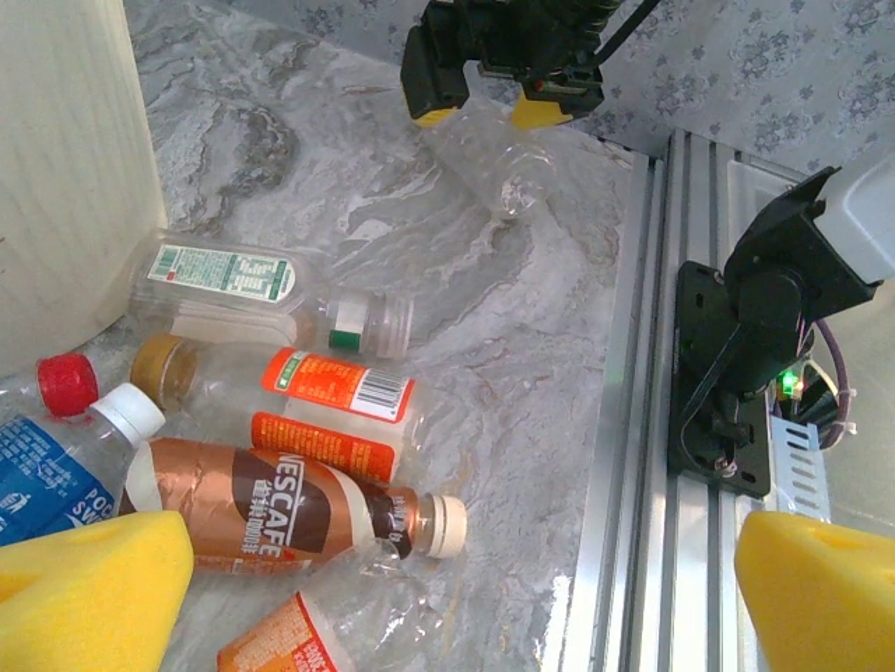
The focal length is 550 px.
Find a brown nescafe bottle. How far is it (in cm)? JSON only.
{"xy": [280, 511], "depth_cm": 24.8}
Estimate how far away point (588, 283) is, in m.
0.45
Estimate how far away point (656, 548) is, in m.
0.34
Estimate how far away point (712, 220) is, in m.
0.53
